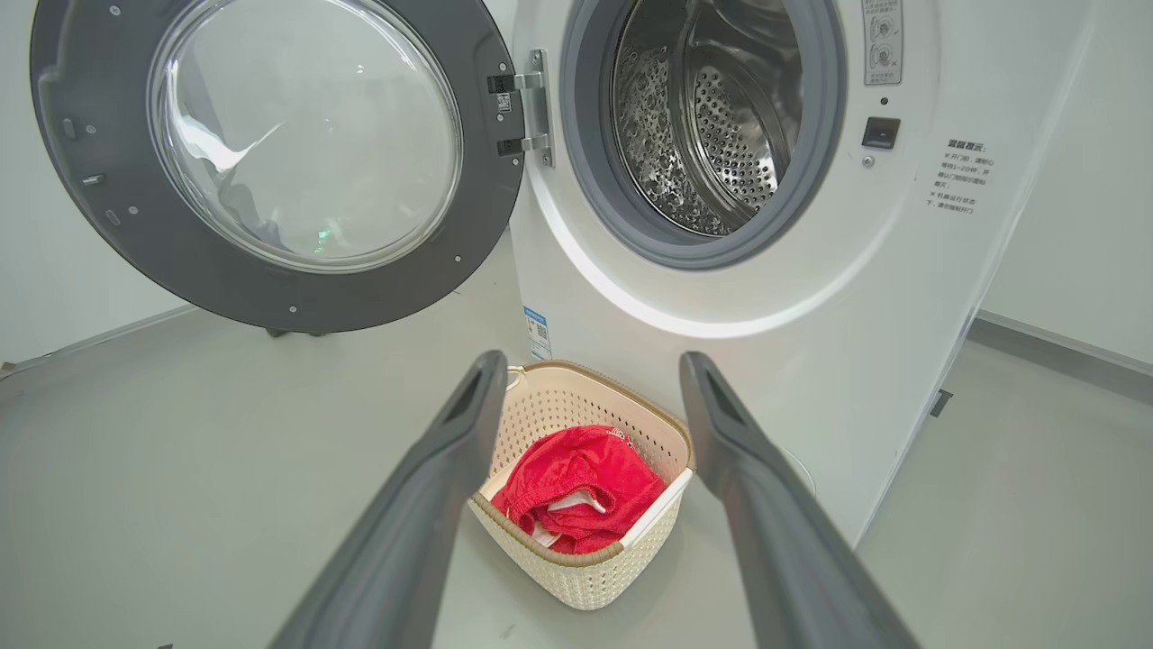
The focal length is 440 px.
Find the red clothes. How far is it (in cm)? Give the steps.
Position in the image: (577, 487)
Edges: (542, 530), (626, 435)
Size in pixels = √((626 − 542)² + (530 − 435)²) = 127 px
Actual size ≈ 14.3 cm
Depth = focal length × actual size / size in pixels = 440 × 14.3 / 127 = 49.5 cm
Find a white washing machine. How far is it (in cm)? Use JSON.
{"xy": [720, 271], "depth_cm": 46.1}
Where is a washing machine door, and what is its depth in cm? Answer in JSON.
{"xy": [278, 162], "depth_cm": 42.2}
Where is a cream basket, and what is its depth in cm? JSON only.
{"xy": [577, 568], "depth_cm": 37.9}
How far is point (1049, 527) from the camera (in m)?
0.503
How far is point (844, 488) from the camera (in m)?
0.436
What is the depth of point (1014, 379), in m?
0.727
